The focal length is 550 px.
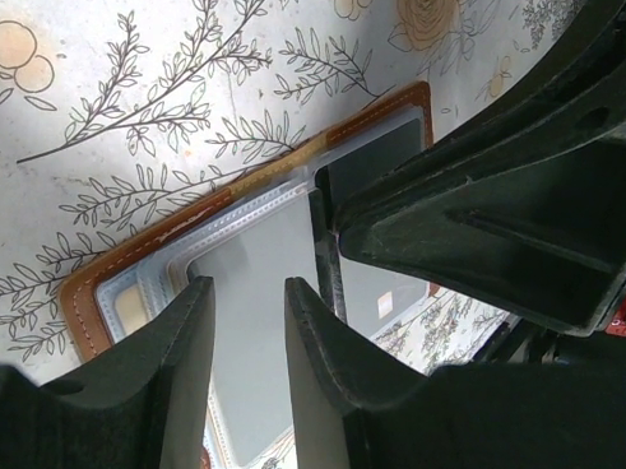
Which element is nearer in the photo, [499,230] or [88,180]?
[88,180]

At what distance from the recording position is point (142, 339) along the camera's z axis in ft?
0.310

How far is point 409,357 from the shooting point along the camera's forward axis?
0.294 metres

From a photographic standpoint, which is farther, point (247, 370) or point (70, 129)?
point (247, 370)

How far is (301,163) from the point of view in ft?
0.597

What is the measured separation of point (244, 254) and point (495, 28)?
0.525 feet

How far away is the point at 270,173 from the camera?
6.85 inches

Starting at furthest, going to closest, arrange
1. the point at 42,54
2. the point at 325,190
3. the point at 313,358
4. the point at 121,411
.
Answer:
the point at 325,190 → the point at 42,54 → the point at 313,358 → the point at 121,411

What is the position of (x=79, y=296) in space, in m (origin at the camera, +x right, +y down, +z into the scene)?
(-0.061, 0.016, 0.138)

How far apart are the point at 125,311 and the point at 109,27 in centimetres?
7.5

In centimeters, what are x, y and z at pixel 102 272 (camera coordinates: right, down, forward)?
(-5.6, 1.0, 14.1)

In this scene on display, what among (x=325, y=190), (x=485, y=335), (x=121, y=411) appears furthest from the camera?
(x=485, y=335)

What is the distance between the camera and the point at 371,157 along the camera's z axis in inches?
8.13

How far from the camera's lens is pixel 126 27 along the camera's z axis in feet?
0.407

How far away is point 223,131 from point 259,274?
5.2cm

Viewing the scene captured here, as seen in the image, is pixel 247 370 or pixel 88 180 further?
pixel 247 370

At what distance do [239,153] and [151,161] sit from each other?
0.030m

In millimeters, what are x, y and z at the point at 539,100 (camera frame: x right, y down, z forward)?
(70, -42, 175)

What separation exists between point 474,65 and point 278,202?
0.123 metres

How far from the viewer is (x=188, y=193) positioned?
0.503 ft

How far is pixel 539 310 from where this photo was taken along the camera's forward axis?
17.7cm

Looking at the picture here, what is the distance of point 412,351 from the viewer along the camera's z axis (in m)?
0.294

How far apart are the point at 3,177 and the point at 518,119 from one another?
147mm
